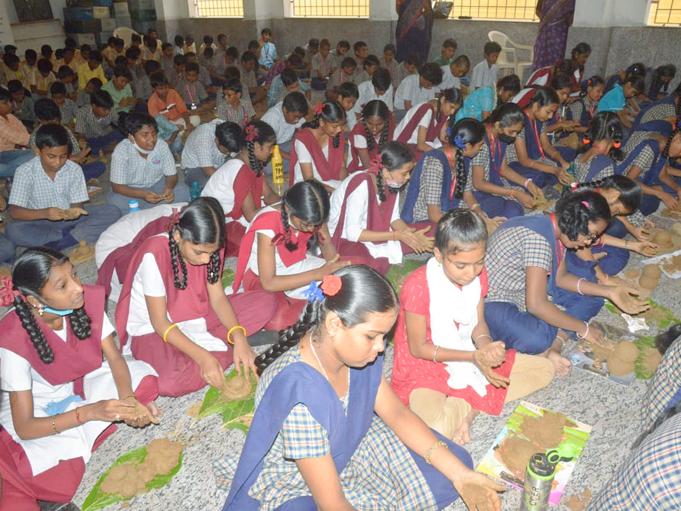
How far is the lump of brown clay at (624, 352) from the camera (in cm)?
261.3
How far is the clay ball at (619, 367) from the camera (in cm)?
260.2
